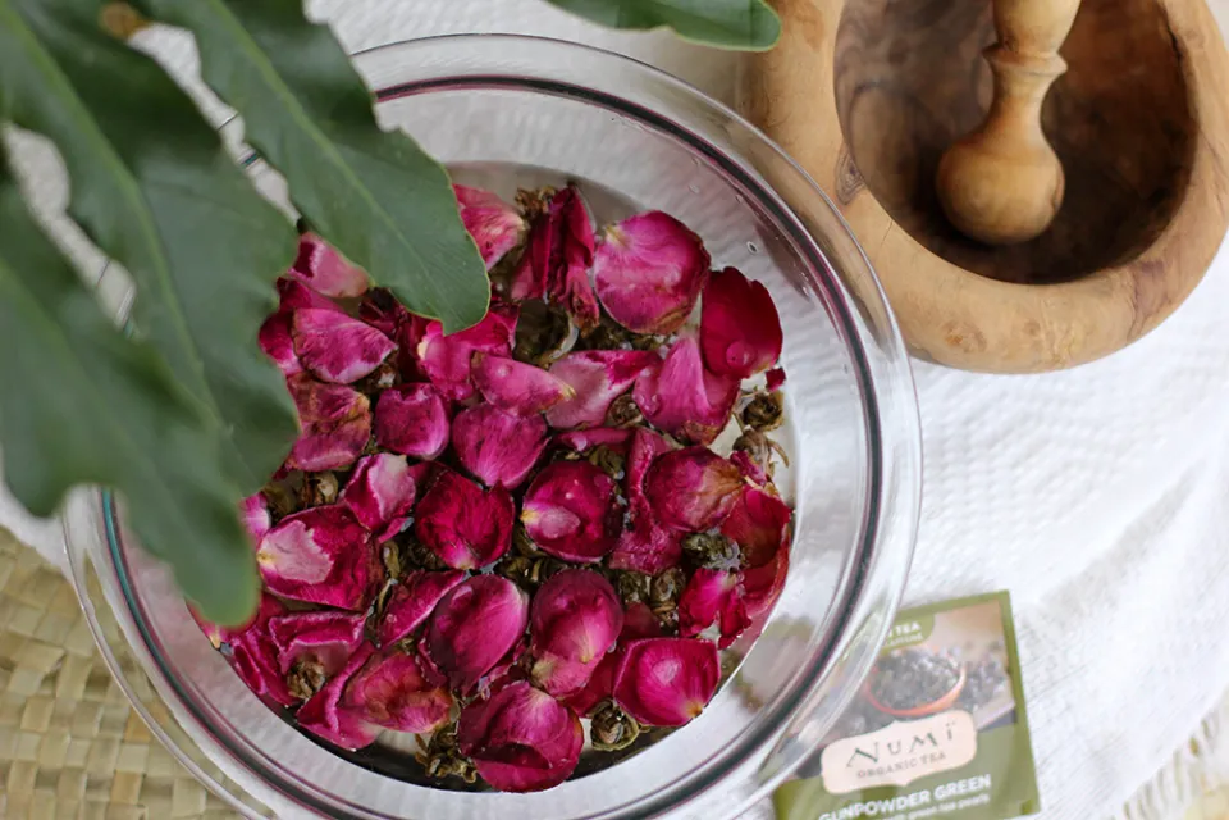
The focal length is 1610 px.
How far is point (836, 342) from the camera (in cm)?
45.0
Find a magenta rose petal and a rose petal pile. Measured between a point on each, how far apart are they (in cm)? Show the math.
Magenta rose petal: at (650, 272), depth ≈ 43.2 cm
Rose petal pile: at (519, 493), depth ≈ 43.6 cm
Difference in the image plane ≈ 7.0 cm
Depth difference = 43.6 − 43.2 = 0.4 cm
Distance = √(difference in the image plane² + depth difference²) = √(7.0² + 0.4²) = 7.0 cm
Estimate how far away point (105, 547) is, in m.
0.417
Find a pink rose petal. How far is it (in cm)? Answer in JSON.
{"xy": [572, 628], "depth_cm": 41.8}
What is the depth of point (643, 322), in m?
0.436
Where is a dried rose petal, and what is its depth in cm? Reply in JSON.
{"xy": [521, 739], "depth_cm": 41.7}
